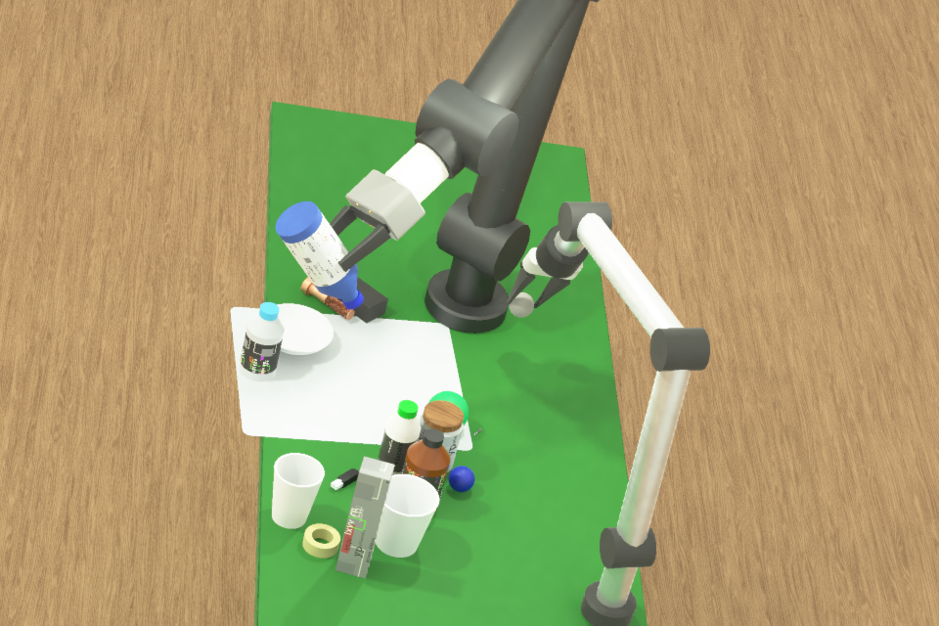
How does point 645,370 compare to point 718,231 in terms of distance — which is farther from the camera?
point 718,231

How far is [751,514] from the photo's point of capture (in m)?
5.501

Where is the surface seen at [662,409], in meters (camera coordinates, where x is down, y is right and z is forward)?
(0.133, 0.267, 3.730)

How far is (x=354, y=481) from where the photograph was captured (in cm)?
407.9

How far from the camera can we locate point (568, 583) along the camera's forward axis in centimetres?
399.8

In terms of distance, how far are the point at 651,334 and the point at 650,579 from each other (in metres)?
1.623

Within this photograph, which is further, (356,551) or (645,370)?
(645,370)

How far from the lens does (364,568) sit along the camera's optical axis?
12.809 feet

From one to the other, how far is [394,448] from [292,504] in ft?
0.697

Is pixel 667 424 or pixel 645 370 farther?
pixel 645 370

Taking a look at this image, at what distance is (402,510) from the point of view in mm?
3996

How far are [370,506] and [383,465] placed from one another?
2.47 inches

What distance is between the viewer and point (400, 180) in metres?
3.920

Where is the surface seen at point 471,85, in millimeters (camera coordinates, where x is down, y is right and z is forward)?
(-335, 4, 3977)

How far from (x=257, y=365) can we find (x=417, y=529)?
17.23 inches

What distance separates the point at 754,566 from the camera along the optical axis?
537.6 cm

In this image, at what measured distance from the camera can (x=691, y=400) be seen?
576.0cm
